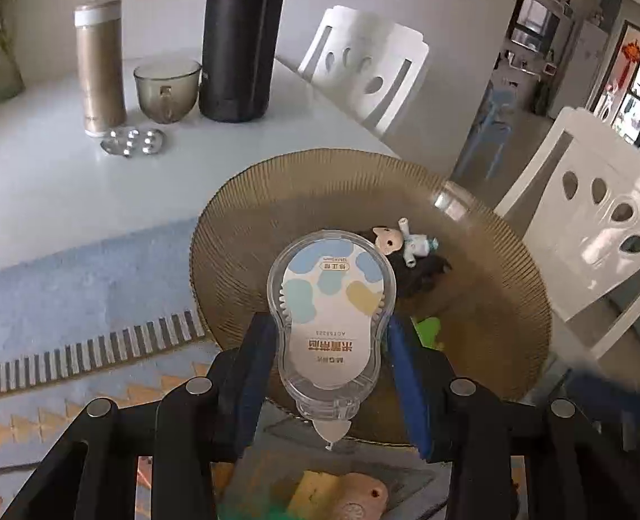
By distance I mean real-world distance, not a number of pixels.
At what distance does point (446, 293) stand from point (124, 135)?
0.45 meters

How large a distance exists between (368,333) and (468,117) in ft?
5.44

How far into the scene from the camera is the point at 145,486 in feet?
0.52

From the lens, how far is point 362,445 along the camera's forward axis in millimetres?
205

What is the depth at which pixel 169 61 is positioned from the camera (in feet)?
1.40

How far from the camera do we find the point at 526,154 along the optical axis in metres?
2.80

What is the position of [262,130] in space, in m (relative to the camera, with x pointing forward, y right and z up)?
(0.473, -0.085, 0.187)

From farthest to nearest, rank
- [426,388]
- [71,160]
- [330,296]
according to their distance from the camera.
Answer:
1. [71,160]
2. [330,296]
3. [426,388]

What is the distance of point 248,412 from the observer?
8.1cm

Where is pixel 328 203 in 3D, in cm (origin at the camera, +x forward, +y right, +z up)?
(31.7, 0.7, 5.2)

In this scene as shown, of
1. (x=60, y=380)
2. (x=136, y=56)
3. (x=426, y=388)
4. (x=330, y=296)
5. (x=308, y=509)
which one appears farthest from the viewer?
(x=136, y=56)

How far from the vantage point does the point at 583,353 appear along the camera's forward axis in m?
0.28

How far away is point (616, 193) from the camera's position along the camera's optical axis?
43.7 centimetres

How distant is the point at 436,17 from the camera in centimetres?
95.3

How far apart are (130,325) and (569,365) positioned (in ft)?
1.30

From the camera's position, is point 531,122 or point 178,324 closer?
point 178,324

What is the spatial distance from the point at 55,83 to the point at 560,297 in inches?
45.43

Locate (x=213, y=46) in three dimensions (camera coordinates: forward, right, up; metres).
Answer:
(0.388, -0.148, 0.287)

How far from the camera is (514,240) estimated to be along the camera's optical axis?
0.27 metres

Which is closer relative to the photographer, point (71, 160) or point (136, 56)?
point (71, 160)

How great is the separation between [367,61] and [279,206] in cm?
52.9

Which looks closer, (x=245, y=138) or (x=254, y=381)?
(x=254, y=381)

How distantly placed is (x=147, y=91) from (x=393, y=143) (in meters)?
1.12
